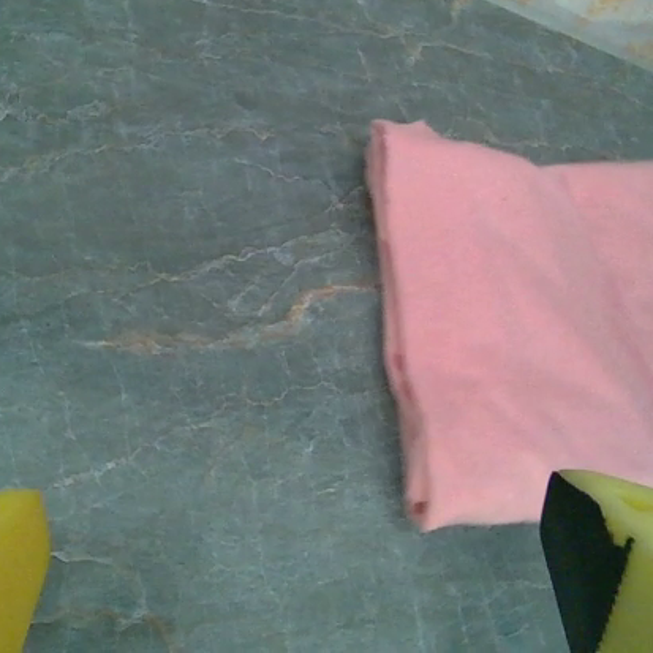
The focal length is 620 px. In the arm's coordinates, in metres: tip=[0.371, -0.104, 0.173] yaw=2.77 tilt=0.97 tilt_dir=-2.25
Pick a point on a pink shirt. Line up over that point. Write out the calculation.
Pink shirt: at (544, 354)
Where the gripper would land: (127, 548)
Error right in the picture ≈ 0.191 m
Error up in the picture ≈ 0.088 m
Picture right, in the arm's axes = (cos(yaw), sin(yaw)) = (cos(2.77), sin(2.77)) = (-0.932, 0.363)
Picture up, in the arm's axes = (-sin(yaw), cos(yaw)) = (-0.363, -0.932)
Move = error right * picture right + error up * picture up = 0.191 * (-0.932, 0.363) + 0.088 * (-0.363, -0.932) = (-0.210, -0.013) m
Target = tip + move = (0.371, -0.104) + (-0.210, -0.013) = (0.161, -0.117) m
Distance to move = sqrt((-0.210)^2 + (-0.013)^2) = 0.210 m
Lined up already (within 0.02 m)? 0.210 >= 0.02, so no
